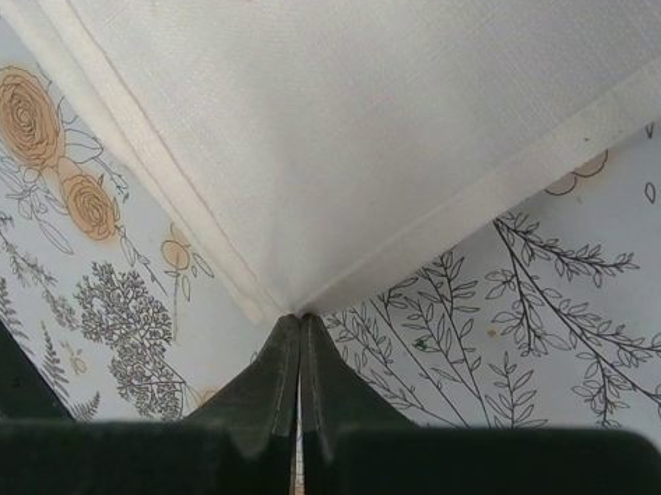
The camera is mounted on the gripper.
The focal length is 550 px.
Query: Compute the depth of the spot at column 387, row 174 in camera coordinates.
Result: 14.3 cm
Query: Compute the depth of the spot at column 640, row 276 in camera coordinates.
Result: 12.9 cm
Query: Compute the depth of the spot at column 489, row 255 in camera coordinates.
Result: 14.4 cm
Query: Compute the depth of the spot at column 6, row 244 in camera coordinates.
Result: 24.4 cm
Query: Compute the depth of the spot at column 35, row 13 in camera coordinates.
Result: 17.7 cm
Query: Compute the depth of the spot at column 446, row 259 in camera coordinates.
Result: 15.0 cm
